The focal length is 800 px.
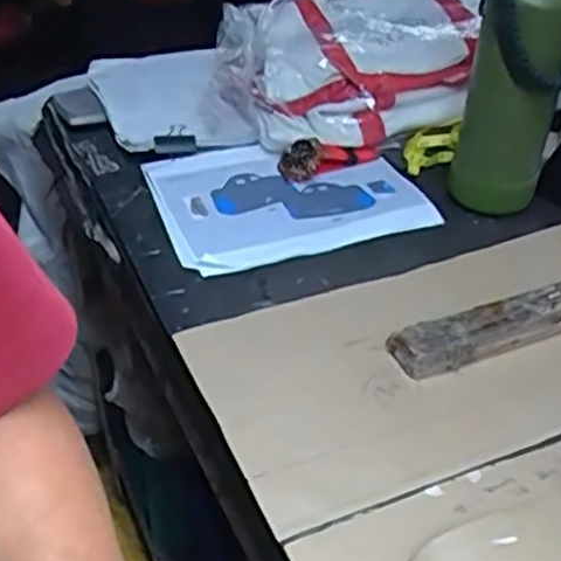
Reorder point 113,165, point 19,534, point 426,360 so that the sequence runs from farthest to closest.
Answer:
point 113,165 → point 426,360 → point 19,534

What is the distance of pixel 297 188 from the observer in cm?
94.9

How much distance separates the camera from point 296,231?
0.903 m

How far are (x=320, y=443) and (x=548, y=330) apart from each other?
24.5 cm

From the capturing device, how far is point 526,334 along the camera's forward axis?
72.2cm

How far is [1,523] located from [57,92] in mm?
901

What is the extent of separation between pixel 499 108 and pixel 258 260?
1.062 ft

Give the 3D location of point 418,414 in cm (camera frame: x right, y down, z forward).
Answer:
(11.5, 11.1, 66.4)

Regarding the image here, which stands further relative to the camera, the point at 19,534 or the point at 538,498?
the point at 538,498

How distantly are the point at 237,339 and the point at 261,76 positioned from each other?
0.414 metres

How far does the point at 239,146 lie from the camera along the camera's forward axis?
1001 millimetres

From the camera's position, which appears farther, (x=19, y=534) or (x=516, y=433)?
(x=516, y=433)

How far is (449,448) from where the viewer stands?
631 millimetres

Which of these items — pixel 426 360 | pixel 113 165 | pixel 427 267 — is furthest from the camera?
pixel 113 165

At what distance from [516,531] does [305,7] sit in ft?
2.578

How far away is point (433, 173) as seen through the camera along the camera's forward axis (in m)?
0.976

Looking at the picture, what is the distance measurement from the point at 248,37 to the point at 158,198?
0.288m

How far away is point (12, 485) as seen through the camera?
34.5 cm

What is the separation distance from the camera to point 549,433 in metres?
0.637

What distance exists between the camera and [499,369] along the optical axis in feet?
2.311

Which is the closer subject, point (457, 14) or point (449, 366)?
point (449, 366)

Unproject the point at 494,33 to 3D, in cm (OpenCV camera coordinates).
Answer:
(21.8, -25.1, 82.8)

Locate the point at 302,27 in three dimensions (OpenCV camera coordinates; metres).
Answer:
(0.029, -0.337, 1.078)
